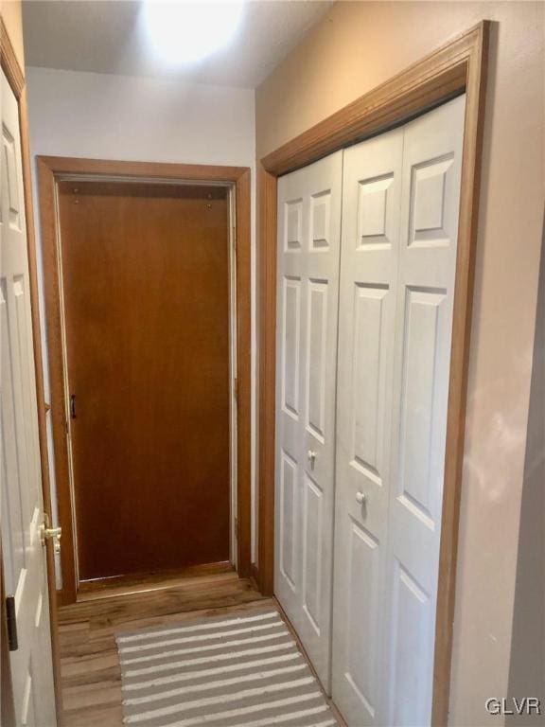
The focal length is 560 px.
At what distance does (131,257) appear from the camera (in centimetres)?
253

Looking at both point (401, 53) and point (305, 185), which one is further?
point (305, 185)

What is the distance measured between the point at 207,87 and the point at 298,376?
1.31 meters

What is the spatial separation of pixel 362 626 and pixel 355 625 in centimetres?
6

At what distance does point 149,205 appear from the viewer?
99.2 inches

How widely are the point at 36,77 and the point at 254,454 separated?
185cm

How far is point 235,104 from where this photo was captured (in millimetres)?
2449

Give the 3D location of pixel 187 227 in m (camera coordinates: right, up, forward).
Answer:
(-0.39, 0.63, 2.58)

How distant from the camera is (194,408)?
274 centimetres

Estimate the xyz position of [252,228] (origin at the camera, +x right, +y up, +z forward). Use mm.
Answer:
(-92, 610, 2525)

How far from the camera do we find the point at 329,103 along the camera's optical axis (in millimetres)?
1732

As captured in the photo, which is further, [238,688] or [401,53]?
[238,688]

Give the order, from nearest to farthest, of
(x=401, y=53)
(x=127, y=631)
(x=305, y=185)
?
(x=401, y=53) → (x=305, y=185) → (x=127, y=631)

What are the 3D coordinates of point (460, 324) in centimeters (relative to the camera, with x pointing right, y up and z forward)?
(38, 8, 113)

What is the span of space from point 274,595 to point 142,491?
31.8 inches

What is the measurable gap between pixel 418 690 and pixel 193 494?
1.59 meters

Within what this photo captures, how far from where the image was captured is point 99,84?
2271mm

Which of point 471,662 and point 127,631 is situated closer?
point 471,662

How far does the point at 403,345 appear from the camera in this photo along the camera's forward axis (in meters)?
1.45

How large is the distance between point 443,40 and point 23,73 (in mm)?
1021

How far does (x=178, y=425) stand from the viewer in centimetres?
273

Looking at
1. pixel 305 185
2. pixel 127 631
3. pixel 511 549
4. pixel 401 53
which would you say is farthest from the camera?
pixel 127 631

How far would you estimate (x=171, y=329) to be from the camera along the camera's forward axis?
2631mm
